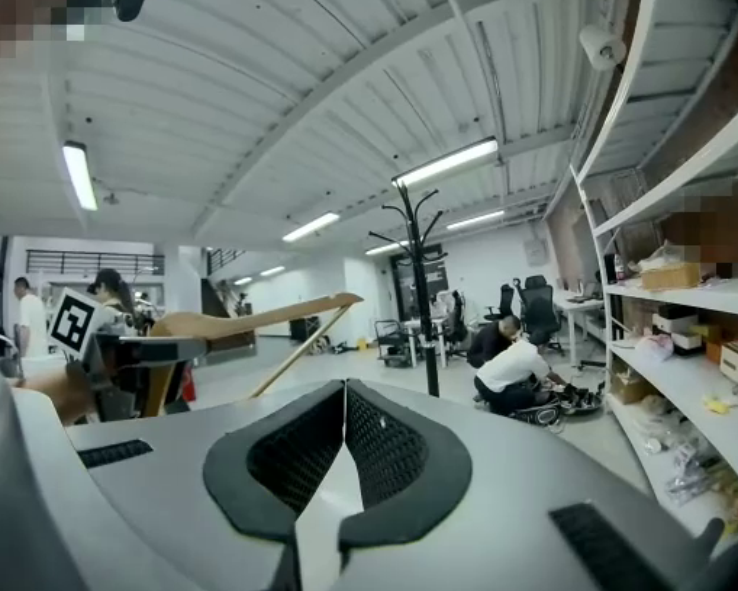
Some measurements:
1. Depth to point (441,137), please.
The camera is 211 centimeters from point (441,137).
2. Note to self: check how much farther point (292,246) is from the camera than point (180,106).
Point (292,246) sits 384 centimeters further back.
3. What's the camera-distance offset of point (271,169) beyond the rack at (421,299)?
Roughly 122 centimeters.
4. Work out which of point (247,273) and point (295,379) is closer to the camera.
Point (295,379), it seems.
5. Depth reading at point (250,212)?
Close to 306 centimeters.
